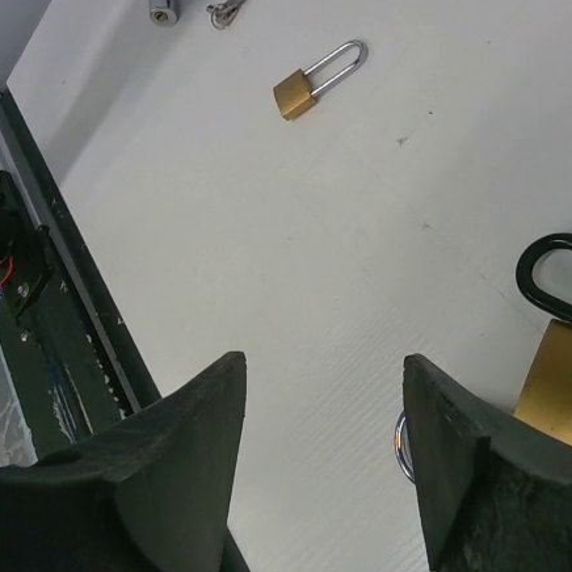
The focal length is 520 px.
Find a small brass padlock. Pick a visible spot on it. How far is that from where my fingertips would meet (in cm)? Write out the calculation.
Where the fingertips would meet: pixel (323, 366), depth ≈ 14.9 cm
Small brass padlock: pixel (297, 96), depth ≈ 36.8 cm
Forward = object depth - fingertip depth = 36.8 - 14.9 = 21.9 cm
Right of the fingertips ≈ -2.0 cm
Down from the fingertips ≈ -16.7 cm
Straight-line distance = √(forward² + right² + down²) = √(21.9² + (-2.0)² + (-16.7)²) = 27.6 cm
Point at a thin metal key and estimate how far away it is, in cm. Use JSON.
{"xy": [223, 13], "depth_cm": 43.9}
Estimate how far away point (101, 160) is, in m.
0.52
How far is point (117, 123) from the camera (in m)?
0.51
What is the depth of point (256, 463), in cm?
34.8
